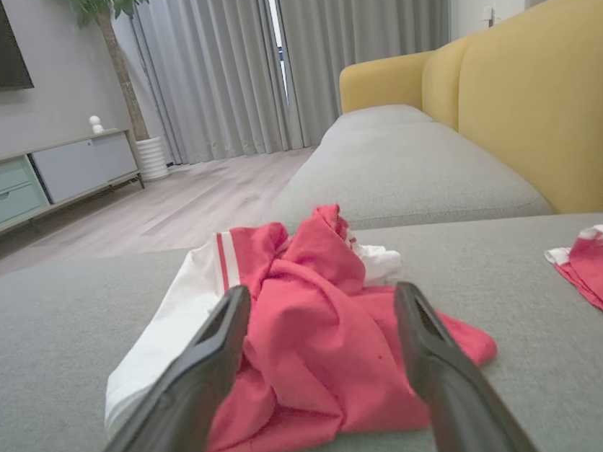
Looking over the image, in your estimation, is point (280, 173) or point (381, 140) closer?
point (381, 140)

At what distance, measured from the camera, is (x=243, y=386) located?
0.645ft

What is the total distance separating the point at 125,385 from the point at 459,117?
1.605 meters

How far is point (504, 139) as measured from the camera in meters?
0.919

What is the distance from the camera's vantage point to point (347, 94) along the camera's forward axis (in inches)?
108.02

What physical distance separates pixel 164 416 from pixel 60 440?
240 mm

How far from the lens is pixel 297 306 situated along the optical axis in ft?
0.641

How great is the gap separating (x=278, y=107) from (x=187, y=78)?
37.98 inches

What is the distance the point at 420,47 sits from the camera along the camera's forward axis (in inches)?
129.52

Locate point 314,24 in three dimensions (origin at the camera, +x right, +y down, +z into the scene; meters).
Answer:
(0.124, -1.802, 3.402)

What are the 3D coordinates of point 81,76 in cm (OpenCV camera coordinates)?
(-175.9, -119.2, 302.2)

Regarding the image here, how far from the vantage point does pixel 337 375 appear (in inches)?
7.43

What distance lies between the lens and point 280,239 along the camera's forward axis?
28.3 cm

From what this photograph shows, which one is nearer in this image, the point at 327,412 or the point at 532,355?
the point at 327,412

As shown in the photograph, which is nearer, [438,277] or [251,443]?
[251,443]

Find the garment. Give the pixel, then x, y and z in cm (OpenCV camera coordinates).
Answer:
(310, 331), at (0.5, 5.9, 19.3)

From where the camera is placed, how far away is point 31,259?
183.3 cm

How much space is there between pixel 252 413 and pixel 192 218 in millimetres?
1928
